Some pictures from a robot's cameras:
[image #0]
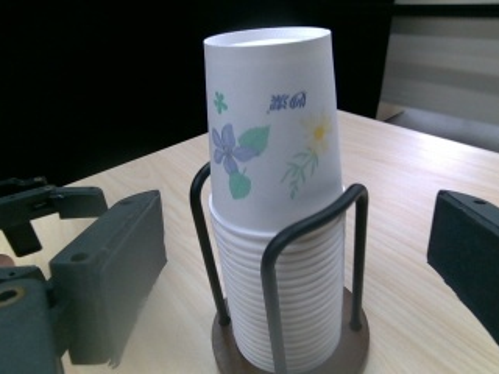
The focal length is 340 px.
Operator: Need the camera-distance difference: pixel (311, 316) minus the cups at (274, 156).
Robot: about 4.1 centimeters
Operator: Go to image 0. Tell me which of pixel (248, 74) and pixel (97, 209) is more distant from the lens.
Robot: pixel (97, 209)
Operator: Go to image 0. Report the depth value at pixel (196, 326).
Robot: about 25.4 centimeters
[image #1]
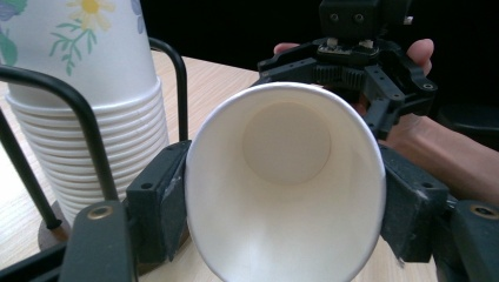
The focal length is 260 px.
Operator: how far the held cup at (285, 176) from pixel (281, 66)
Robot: about 12.5 centimeters
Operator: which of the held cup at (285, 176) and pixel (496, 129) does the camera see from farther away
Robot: pixel (496, 129)
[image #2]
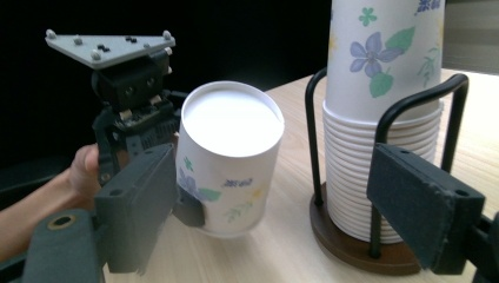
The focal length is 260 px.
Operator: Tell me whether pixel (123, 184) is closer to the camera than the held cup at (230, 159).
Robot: yes
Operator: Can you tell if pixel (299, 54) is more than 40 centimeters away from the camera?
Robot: yes
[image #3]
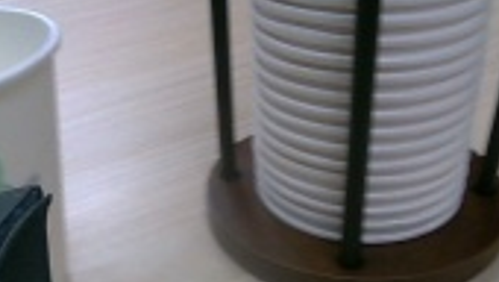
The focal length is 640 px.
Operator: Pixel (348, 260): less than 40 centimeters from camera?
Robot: yes
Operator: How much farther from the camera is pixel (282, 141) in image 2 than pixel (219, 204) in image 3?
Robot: 14.0 centimeters
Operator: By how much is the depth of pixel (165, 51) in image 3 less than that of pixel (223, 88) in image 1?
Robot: 7.2 centimeters
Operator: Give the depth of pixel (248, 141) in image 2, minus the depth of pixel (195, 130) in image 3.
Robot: -16.9 centimeters
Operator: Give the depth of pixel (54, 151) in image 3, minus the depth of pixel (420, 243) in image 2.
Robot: 10.2 centimeters
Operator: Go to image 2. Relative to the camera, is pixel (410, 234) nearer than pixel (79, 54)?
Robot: yes
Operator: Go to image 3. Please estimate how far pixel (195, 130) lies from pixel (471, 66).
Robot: about 14.1 centimeters
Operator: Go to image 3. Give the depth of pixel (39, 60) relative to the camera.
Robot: about 15.4 centimeters
